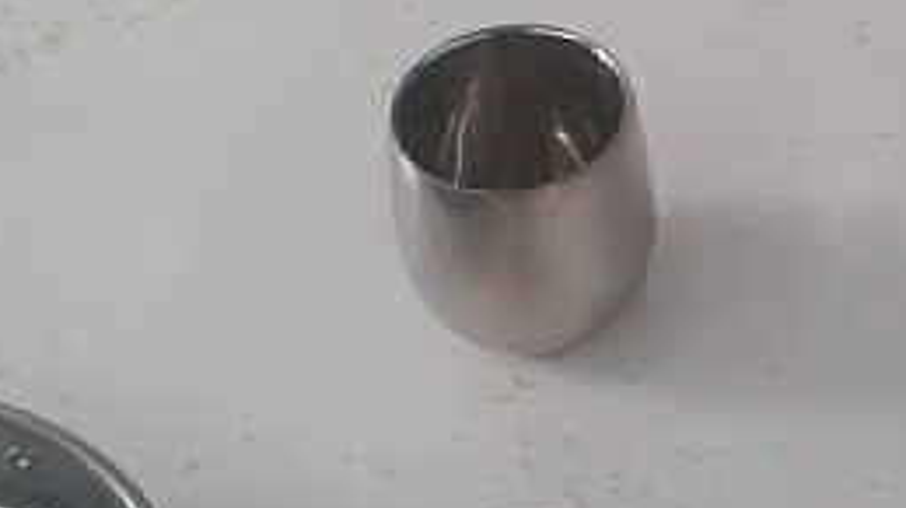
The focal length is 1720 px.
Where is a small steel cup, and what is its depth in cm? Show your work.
Pixel: (515, 141)
Opposite edges: (496, 28), (547, 353)
Size in pixels = √((547 - 496)² + (353 - 28)²) = 329 px
Real size ≈ 9.4 cm
Depth = focal length × real size / size in pixels = 1720 × 9.4 / 329 = 49.1 cm
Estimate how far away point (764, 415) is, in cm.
48.1
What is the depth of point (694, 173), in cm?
54.9
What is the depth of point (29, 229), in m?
0.558
